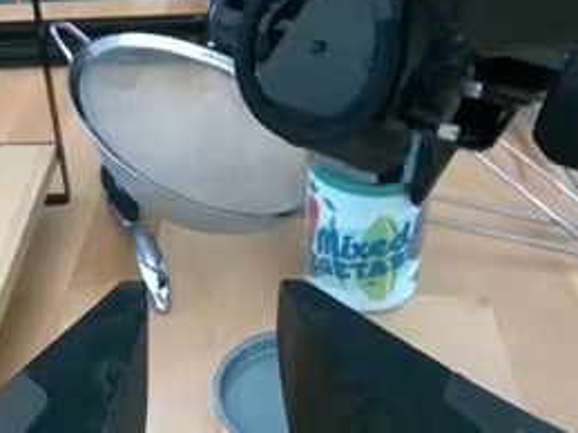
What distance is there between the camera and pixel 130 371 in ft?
0.253

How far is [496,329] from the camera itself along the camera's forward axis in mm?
404

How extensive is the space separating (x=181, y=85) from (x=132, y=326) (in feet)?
1.416

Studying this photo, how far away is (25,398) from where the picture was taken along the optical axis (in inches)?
2.59

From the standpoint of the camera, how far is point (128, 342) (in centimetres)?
8.2

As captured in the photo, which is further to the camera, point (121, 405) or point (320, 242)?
point (320, 242)

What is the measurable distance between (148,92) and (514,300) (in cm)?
25.5

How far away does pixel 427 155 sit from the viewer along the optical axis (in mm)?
330

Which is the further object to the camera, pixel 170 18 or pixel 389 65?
pixel 170 18

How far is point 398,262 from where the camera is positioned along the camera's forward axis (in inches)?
15.23

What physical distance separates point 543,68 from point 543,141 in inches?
1.15

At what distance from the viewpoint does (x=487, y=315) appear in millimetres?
411

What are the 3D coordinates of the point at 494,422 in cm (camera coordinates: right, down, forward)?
(1.8, 1.8, 7.0)

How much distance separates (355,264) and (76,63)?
20.6cm

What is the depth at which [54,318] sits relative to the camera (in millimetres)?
395

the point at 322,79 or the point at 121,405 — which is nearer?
the point at 121,405

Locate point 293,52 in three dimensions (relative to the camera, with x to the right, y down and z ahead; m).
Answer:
(0.001, -0.058, 0.259)
